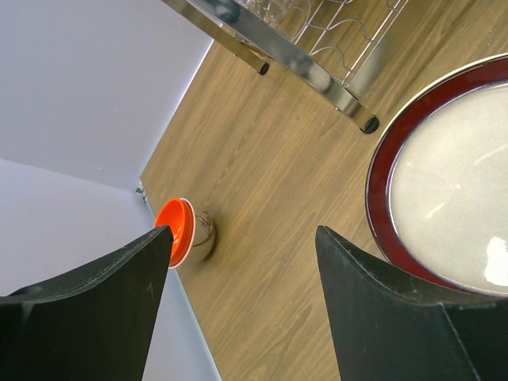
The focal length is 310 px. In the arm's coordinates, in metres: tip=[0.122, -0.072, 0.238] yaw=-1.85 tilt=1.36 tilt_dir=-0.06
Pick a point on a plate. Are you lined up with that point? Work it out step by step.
Plate: pixel (436, 202)
Where the gripper would land if it went straight down: (416, 277)
Gap right in the picture: about 0.042 m
Gap up in the picture: about 0.054 m
Picture right, in the arm's axes = (cos(yaw), sin(yaw)) = (cos(-1.85), sin(-1.85)) = (-0.276, -0.961)
Picture up, in the arm's axes = (-sin(yaw), cos(yaw)) = (0.961, -0.276)
Move = gap right * picture right + gap up * picture up = 0.042 * (-0.276, -0.961) + 0.054 * (0.961, -0.276) = (0.040, -0.055) m
Target = tip + move = (0.122, -0.072) + (0.040, -0.055) = (0.162, -0.127) m
Distance to move = sqrt(0.040^2 + (-0.055)^2) = 0.068 m
Lined up (within 0.02 m)? 0.068 >= 0.02, so no
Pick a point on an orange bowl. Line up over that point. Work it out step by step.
Orange bowl: pixel (171, 217)
Where the gripper would land if it went straight down: (416, 277)
Gap right in the picture: about -0.365 m
Gap up in the picture: about 0.131 m
Picture right, in the arm's axes = (cos(yaw), sin(yaw)) = (cos(-1.85), sin(-1.85)) = (-0.276, -0.961)
Picture up, in the arm's axes = (-sin(yaw), cos(yaw)) = (0.961, -0.276)
Move = gap right * picture right + gap up * picture up = -0.365 * (-0.276, -0.961) + 0.131 * (0.961, -0.276) = (0.227, 0.315) m
Target = tip + move = (0.122, -0.072) + (0.227, 0.315) = (0.349, 0.243) m
Distance to move = sqrt(0.227^2 + 0.315^2) = 0.388 m
Lined up already (within 0.02 m)? 0.388 >= 0.02, so no
